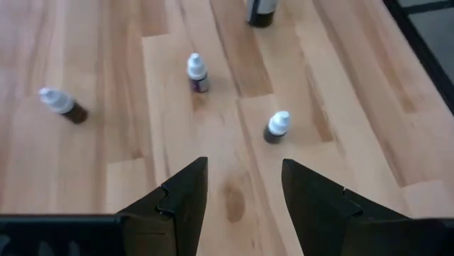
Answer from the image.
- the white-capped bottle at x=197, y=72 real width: 0.02m
